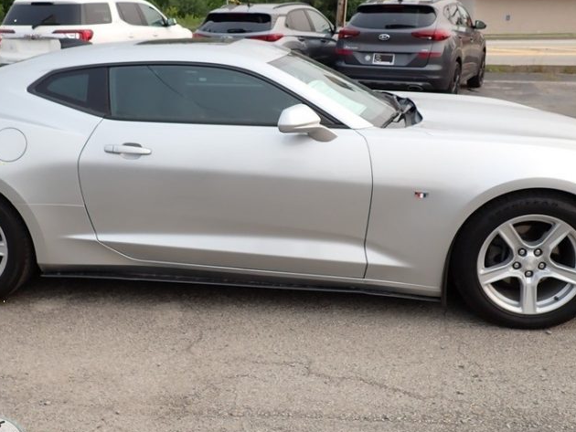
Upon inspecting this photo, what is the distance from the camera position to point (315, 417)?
287 centimetres

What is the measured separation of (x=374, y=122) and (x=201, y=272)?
4.01 ft

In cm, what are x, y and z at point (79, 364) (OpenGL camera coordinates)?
(-97, -69, -323)

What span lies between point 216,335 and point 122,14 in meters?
9.66

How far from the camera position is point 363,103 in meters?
3.98

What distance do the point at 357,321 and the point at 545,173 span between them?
1.19 metres

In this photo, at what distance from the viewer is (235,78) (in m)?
3.69

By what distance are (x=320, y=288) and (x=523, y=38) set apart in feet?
130

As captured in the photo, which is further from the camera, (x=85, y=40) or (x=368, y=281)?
(x=85, y=40)

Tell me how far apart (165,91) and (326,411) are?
1.86 metres

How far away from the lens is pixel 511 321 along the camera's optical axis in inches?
141

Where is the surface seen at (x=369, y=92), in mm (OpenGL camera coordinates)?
(518, 785, -4396)

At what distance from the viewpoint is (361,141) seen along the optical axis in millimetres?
3502

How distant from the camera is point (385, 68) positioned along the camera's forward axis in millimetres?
10094

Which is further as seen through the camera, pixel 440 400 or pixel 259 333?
pixel 259 333

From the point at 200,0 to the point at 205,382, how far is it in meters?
76.4

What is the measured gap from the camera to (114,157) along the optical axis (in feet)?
11.6

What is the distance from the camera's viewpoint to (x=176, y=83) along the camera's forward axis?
371cm

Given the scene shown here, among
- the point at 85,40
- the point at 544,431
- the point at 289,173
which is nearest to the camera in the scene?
the point at 544,431

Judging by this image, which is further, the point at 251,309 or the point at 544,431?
the point at 251,309

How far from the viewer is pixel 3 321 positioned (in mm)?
3634

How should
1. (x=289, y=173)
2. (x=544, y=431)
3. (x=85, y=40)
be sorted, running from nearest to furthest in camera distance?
(x=544, y=431)
(x=289, y=173)
(x=85, y=40)

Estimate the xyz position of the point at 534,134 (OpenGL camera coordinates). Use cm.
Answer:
(129, 43, -369)
